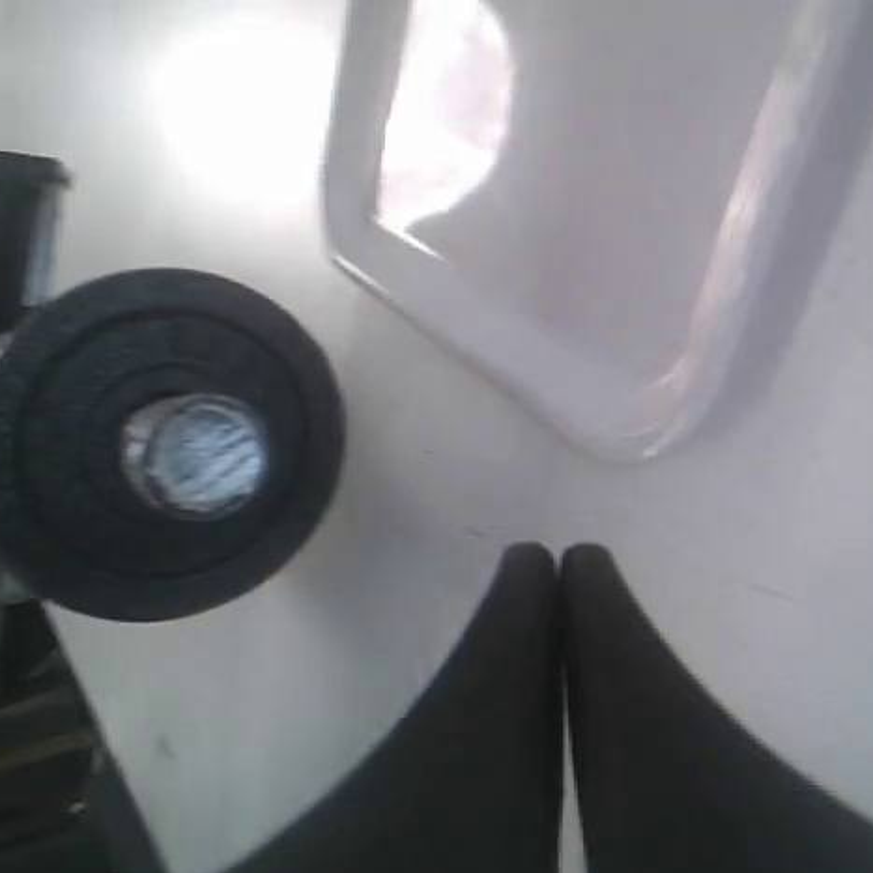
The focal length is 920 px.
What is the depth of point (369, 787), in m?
0.075
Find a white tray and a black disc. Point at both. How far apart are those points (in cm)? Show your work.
White tray: pixel (561, 176), depth ≈ 23.2 cm
Black disc: pixel (120, 354), depth ≈ 22.2 cm
Gap in the image plane ≈ 11.5 cm
Depth gap = 23.2 - 22.2 = 1.0 cm
Total distance = √(gap in the image plane² + depth gap²) = √(11.5² + 1.0²) = 11.5 cm
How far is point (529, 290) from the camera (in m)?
0.239
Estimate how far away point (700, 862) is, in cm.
6.0
